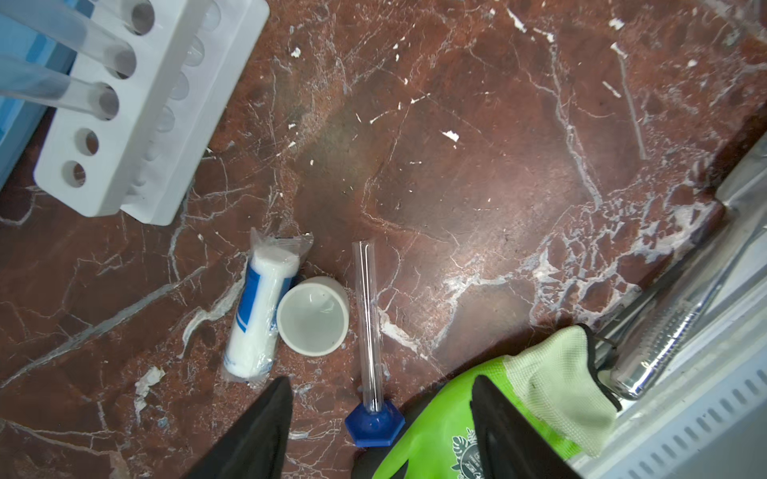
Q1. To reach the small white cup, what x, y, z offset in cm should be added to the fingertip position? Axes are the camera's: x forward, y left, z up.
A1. (8.2, 4.5, 0.7)

